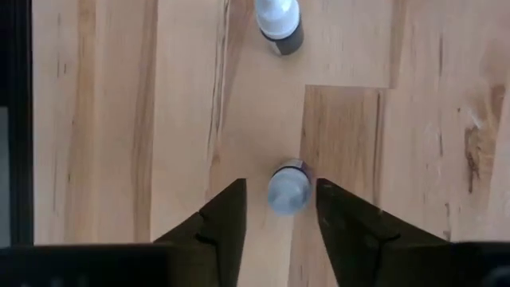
**When a scanner sweeps this picture from top to bottom, does it reach the white bottle cap at column 273, row 26 earlier than the tiny white-capped bottle at column 289, row 195?
[A] no
[B] yes**
B

**After a quarter turn clockwise of the image, which of the white bottle cap at column 273, row 26 or the tiny white-capped bottle at column 289, row 195 lies closer to the left edge?
[A] the white bottle cap
[B] the tiny white-capped bottle**
B

